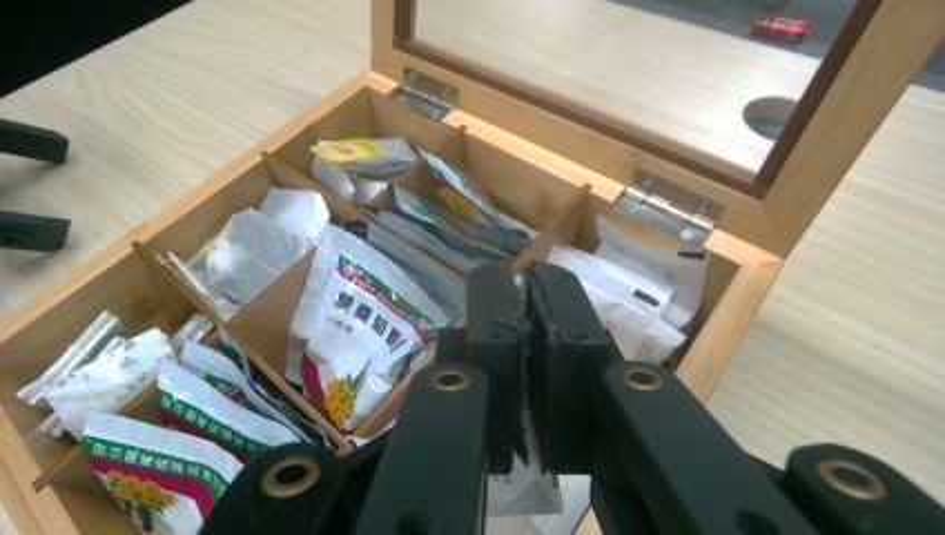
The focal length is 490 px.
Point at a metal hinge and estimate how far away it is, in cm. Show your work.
Location: (674, 210)
Opposite edges: (627, 189), (712, 228)
Size in pixels = sqrt((712 - 627)^2 + (228 - 189)^2) = 94 px
Actual size: about 3.7 cm
Distance from the camera = focal length * actual size / size in pixels = 490 * 3.7 / 94 = 19.3 cm
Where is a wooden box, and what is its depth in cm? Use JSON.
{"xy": [569, 161], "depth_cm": 21.7}
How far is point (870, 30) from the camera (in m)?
0.140
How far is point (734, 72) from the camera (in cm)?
17.9
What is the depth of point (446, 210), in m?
0.236
